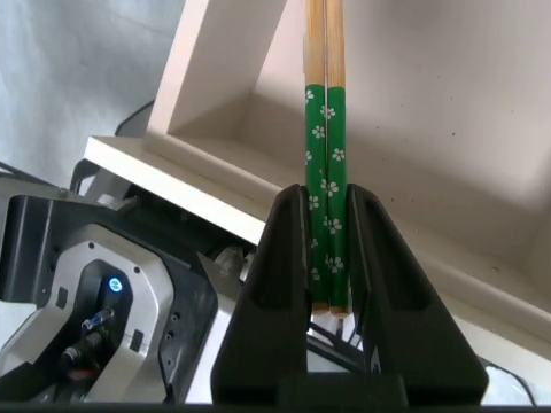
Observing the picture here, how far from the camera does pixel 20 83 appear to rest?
97.3 centimetres

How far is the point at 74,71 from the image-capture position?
2.986 feet

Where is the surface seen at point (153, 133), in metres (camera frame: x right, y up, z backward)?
(-0.091, 0.055, -0.286)

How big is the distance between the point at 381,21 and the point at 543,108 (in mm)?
169

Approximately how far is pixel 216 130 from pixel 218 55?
0.247ft

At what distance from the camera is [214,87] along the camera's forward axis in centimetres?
32.8

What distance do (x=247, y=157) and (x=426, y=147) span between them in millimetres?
178

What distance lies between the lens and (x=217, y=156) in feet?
0.95

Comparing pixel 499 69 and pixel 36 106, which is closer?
pixel 499 69

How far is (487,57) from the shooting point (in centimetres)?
32.9

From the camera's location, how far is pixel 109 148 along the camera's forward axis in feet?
0.85

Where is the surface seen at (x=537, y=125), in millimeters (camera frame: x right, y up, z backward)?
(239, 74, -324)

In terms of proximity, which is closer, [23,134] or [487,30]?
[487,30]

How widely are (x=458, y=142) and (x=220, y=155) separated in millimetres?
230

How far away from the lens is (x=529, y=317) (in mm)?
217

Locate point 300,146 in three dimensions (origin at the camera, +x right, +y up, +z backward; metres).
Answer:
(0.027, 0.064, -0.400)

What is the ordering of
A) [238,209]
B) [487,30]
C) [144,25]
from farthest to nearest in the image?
[144,25] > [487,30] > [238,209]

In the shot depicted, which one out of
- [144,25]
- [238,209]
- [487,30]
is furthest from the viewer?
[144,25]

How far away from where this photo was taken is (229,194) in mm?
255

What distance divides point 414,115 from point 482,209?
11.4 centimetres

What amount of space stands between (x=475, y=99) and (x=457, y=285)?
0.662 ft

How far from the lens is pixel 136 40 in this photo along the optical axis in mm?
836
